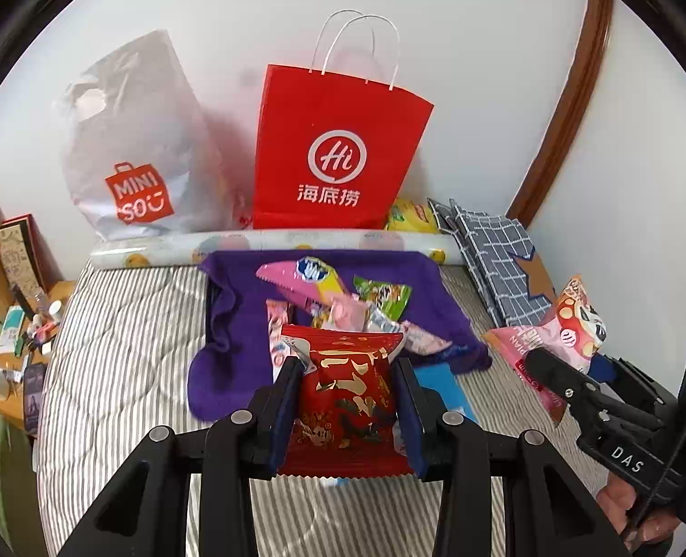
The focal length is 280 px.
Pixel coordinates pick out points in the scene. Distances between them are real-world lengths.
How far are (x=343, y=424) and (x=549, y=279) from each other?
0.657m

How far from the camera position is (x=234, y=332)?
12.00 inches

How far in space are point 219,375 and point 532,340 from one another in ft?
0.857

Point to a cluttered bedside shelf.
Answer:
[18, 329]

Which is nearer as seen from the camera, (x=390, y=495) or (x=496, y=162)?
(x=390, y=495)

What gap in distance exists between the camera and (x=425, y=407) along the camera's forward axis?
0.260ft

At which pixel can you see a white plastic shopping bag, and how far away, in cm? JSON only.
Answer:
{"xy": [136, 151], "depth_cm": 23.8}

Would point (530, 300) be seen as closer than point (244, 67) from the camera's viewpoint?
No

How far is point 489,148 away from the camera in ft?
1.784

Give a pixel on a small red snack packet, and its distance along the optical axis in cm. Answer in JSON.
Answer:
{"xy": [348, 392], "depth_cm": 9.7}

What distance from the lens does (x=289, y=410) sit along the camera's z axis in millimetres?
85

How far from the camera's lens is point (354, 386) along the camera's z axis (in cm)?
9.8

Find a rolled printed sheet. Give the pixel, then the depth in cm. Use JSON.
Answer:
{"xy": [269, 243], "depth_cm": 37.7}

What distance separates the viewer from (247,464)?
0.060 metres

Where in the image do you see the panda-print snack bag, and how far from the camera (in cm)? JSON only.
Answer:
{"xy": [569, 320], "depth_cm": 12.7}

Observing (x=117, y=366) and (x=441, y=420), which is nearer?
(x=441, y=420)

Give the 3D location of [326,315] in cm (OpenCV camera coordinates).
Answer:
(-1.7, 3.9, 29.3)

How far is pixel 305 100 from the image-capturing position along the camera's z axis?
303 mm

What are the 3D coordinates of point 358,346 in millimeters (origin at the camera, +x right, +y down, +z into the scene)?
(7, 29, 115)

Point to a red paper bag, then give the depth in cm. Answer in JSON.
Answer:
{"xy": [338, 151], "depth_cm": 36.8}

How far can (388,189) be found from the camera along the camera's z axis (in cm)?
42.7

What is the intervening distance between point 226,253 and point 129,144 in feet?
0.648

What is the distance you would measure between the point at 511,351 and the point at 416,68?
495 mm
